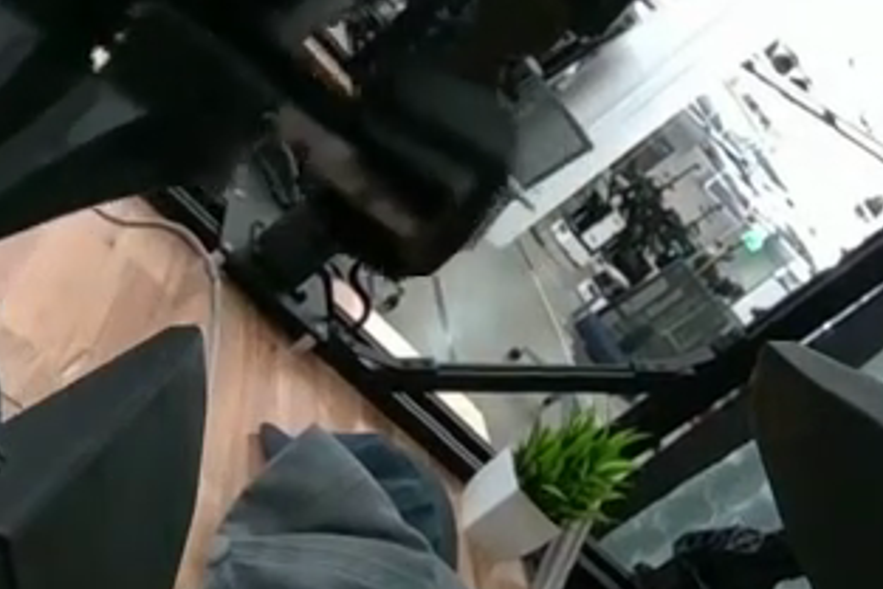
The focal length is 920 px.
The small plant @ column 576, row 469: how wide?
9.5 centimetres
